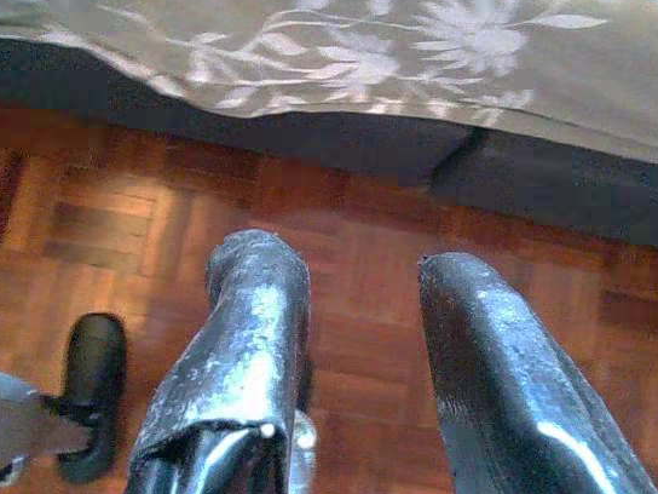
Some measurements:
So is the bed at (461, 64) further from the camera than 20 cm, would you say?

Yes

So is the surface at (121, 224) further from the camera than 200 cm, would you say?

No

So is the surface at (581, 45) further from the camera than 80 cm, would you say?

No

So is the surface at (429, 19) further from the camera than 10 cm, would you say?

Yes

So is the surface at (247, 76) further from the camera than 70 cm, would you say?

No

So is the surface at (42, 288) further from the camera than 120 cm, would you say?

No

